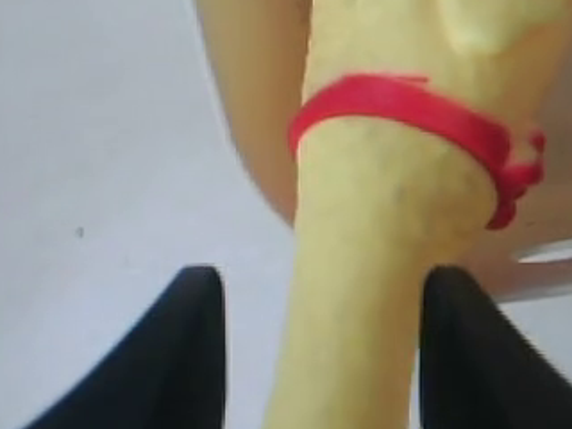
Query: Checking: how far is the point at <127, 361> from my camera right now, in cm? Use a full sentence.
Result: The camera sees the point at <127, 361> at a depth of 9.3 centimeters.
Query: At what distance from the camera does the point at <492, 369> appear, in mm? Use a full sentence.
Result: The z-distance from the camera to the point at <492, 369> is 91 millimeters.
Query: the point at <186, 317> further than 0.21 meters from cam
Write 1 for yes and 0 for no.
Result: 0
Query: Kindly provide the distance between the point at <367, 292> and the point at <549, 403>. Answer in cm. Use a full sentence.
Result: The vector from the point at <367, 292> to the point at <549, 403> has a length of 6.9 centimeters.
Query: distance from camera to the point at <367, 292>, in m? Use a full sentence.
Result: The distance from the camera to the point at <367, 292> is 0.154 meters.
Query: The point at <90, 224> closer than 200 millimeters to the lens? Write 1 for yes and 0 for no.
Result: 0
